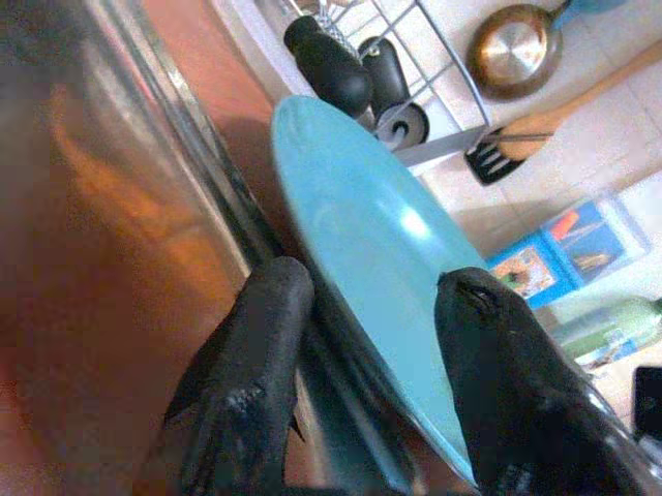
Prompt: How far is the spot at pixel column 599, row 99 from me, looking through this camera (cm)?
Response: Around 55.6 cm

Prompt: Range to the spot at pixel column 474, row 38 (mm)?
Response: Around 590 mm

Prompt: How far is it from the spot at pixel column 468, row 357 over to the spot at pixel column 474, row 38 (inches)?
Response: Around 24.7 in

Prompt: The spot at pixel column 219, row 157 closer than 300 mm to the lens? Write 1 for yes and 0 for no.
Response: 1

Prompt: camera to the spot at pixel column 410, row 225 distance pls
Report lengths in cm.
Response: Around 27.2 cm

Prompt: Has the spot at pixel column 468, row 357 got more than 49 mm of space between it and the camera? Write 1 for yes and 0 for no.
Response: 1

